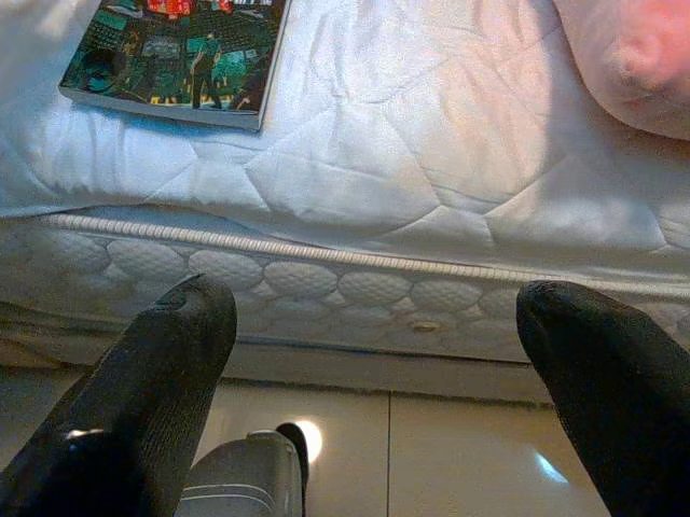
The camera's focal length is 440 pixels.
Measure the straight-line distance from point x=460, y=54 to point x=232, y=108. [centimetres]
~19.3 centimetres
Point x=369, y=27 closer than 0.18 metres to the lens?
no
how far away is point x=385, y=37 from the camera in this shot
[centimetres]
~36.5 centimetres
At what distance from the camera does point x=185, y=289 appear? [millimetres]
~88 millimetres
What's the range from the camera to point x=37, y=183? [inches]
~13.0 inches
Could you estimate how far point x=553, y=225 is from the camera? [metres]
~0.347 metres
